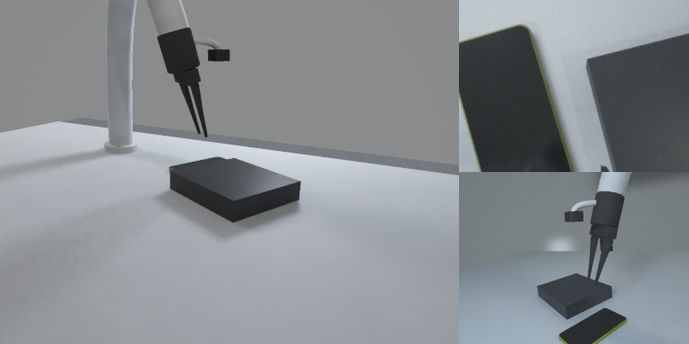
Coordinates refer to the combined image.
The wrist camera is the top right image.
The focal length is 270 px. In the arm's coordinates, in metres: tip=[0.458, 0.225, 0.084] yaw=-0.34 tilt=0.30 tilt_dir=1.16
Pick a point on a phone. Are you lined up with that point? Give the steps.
Phone: at (512, 116)
Where the gripper would land: (571, 149)
Error right in the picture ≈ -0.053 m
Error up in the picture ≈ 0.029 m
Picture right, in the arm's axes = (cos(yaw), sin(yaw)) = (cos(-0.34), sin(-0.34)) = (0.943, -0.333)
Picture up, in the arm's axes = (-sin(yaw), cos(yaw)) = (0.333, 0.943)
Move = error right · picture right + error up · picture up = -0.053 · (0.943, -0.333) + 0.029 · (0.333, 0.943) = (-0.040, 0.045) m
New position = tip + move = (0.458, 0.225) + (-0.040, 0.045) = (0.418, 0.270) m
Length of the move = √((-0.040)² + 0.045²) = 0.060 m
Lined up (within 0.02 m)? 0.060 ≥ 0.02, so no
